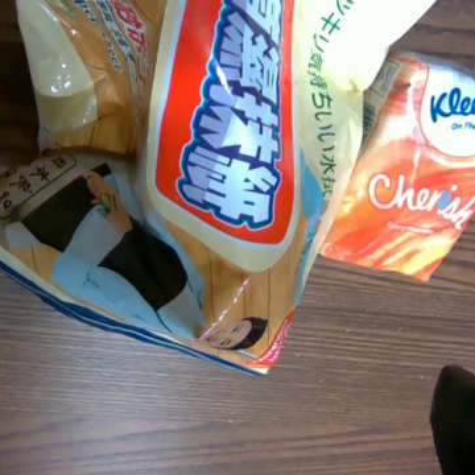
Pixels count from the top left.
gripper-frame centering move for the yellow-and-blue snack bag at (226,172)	right 0.007 m, up 0.042 m
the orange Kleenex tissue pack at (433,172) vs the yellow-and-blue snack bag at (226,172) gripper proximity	the yellow-and-blue snack bag
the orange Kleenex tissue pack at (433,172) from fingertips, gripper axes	right 0.077 m, up 0.030 m, forward 0.065 m
